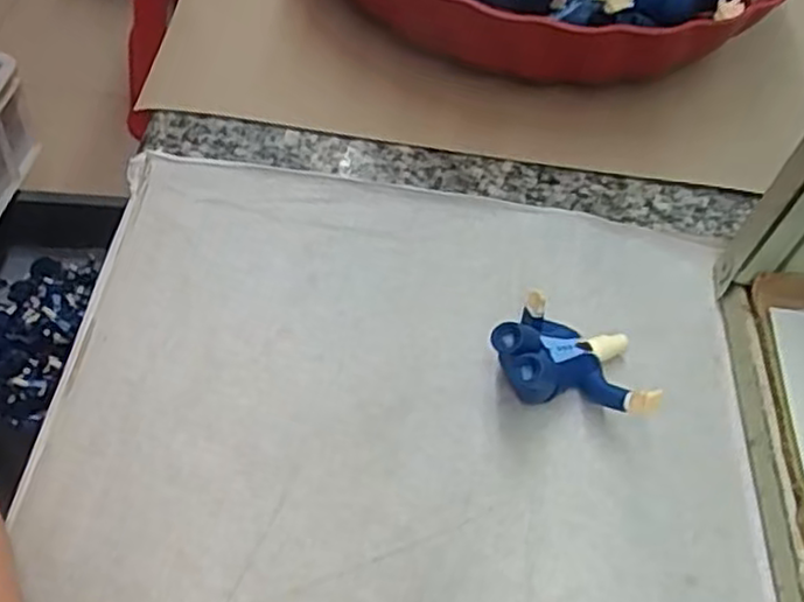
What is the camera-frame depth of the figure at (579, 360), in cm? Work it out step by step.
Edge pixels: (493, 328), (655, 407)
Real size across the line of sight ≈ 6.1 cm
Apparent size = √((655 - 493)² + (407 - 328)²) = 180 px
Focal length ≈ 800 px
Distance from the camera = focal length × real size / apparent size = 800 × 6.1 / 180 = 27.1 cm
